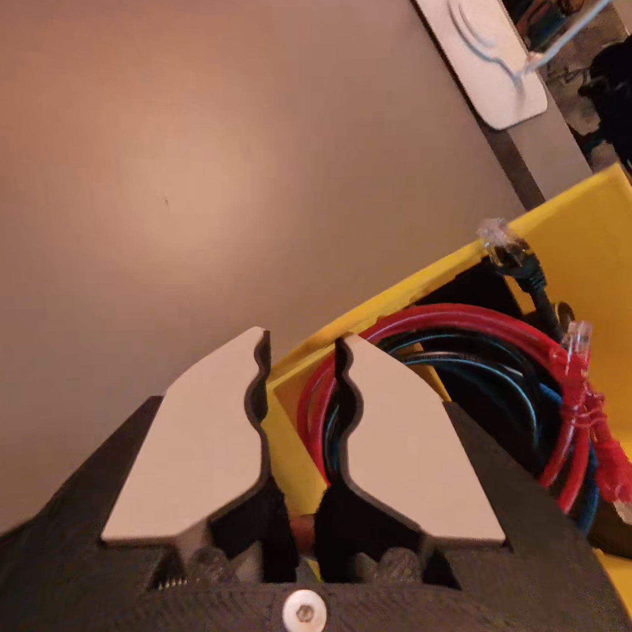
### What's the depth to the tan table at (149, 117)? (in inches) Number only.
8.8

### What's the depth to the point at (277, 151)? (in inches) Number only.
10.4

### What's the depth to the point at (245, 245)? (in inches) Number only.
9.0

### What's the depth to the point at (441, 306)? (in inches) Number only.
7.1

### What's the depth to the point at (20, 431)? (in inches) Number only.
5.7

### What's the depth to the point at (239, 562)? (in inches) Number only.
6.0

